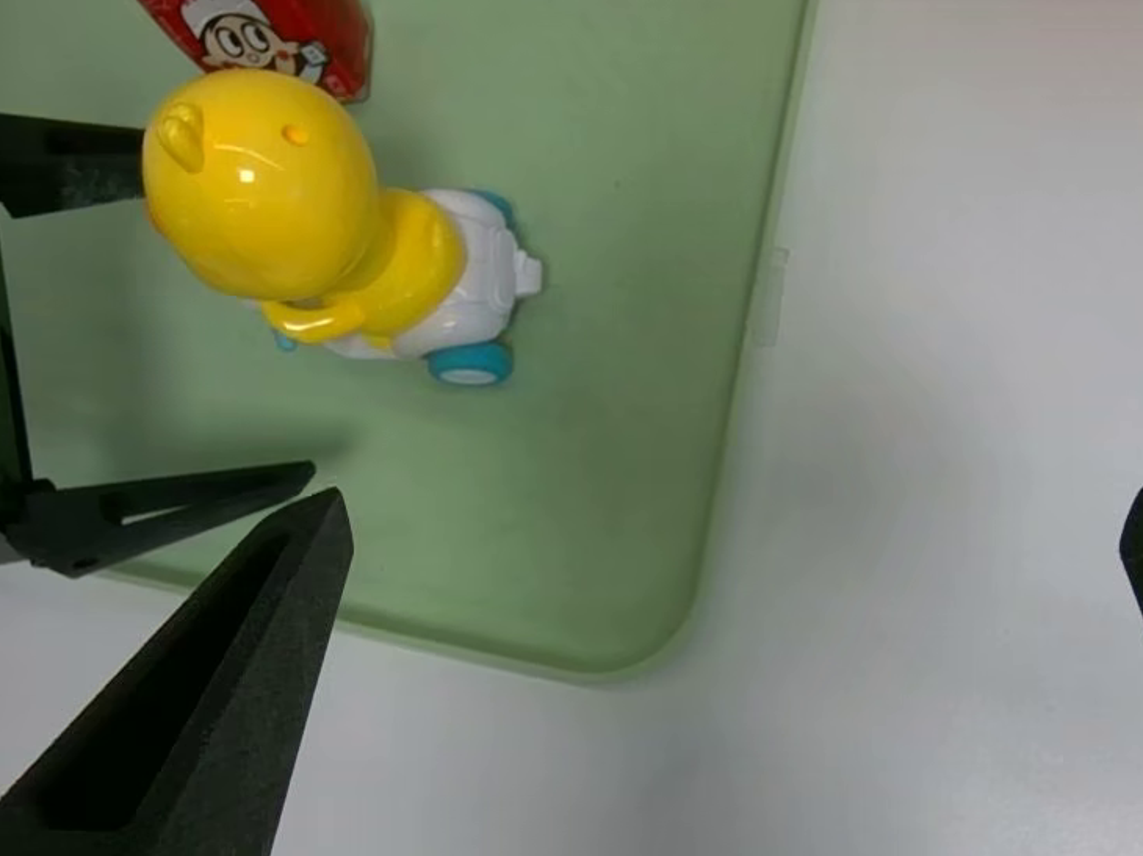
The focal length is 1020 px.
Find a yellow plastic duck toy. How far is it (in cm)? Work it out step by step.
Location: (390, 274)
Opposite edges: (149, 126), (500, 336)
Apparent size = √((500 − 149)² + (336 − 126)²) = 409 px
Physical size ≈ 11.1 cm
Distance = focal length × physical size / apparent size = 1020 × 11.1 / 409 = 27.7 cm
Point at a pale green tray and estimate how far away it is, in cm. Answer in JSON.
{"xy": [584, 102], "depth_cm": 32.9}
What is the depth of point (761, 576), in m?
0.305
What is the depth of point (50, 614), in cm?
36.5
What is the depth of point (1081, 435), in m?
0.287
